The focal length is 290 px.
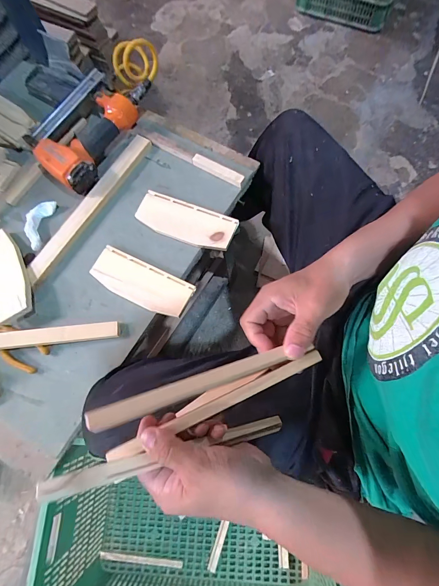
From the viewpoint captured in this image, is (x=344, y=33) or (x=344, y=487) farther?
(x=344, y=33)

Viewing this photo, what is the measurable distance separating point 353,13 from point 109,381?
1.651 m

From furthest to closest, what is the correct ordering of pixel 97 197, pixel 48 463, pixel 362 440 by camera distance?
1. pixel 97 197
2. pixel 48 463
3. pixel 362 440

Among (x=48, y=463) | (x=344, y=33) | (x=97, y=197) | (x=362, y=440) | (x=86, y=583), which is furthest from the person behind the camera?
(x=344, y=33)

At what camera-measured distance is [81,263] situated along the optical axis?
0.525 m

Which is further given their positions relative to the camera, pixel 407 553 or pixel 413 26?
pixel 413 26

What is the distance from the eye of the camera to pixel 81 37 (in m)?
1.177

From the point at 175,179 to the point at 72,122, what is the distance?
0.830ft

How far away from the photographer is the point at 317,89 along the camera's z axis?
1.226 metres

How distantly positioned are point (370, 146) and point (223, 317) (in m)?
0.887

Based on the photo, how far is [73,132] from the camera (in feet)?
1.955

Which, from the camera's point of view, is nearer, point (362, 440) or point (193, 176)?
point (362, 440)

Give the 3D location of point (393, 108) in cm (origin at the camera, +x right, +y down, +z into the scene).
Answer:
(69.4, -72.5, 115.2)

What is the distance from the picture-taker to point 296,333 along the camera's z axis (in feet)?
0.922

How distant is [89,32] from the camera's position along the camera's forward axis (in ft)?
3.863

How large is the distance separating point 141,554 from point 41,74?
1222 millimetres

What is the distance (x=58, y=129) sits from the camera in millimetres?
610

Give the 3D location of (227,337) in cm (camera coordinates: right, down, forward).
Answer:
(2.9, 15.4, 94.8)

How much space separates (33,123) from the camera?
0.620 meters

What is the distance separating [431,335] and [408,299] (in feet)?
0.159

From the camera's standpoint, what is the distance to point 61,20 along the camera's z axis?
1.144 metres

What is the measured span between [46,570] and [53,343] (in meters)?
0.548

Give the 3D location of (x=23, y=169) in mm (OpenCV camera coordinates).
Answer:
(-388, -242, 601)
